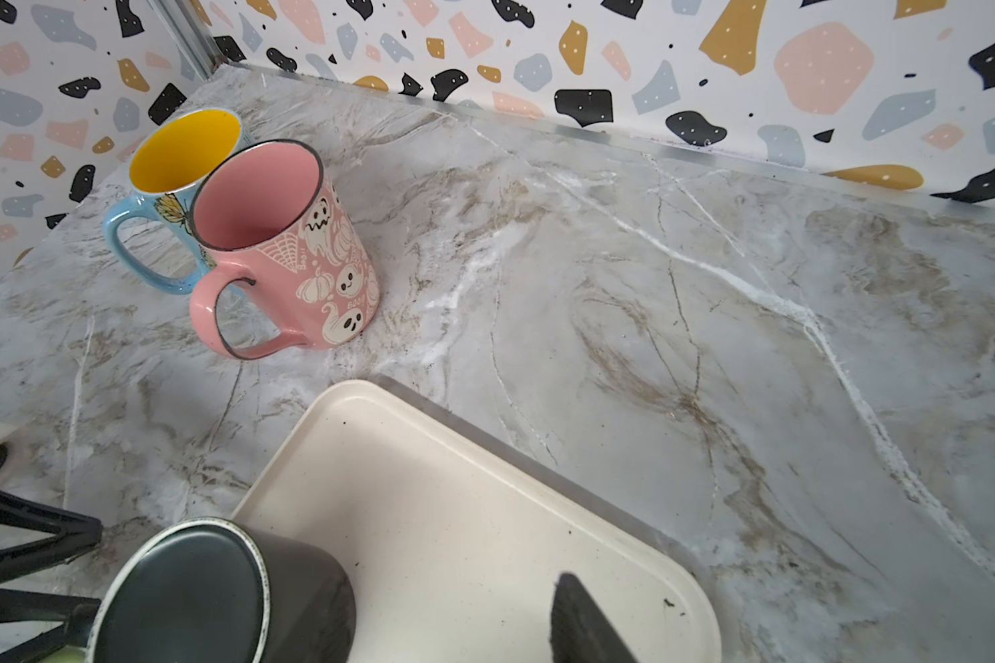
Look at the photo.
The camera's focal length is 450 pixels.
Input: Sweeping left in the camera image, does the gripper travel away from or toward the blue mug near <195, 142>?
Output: toward
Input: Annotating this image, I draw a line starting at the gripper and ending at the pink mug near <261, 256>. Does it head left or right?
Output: left
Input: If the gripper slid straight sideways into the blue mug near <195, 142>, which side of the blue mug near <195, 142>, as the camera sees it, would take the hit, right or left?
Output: right
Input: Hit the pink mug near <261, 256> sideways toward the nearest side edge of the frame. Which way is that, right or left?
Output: left
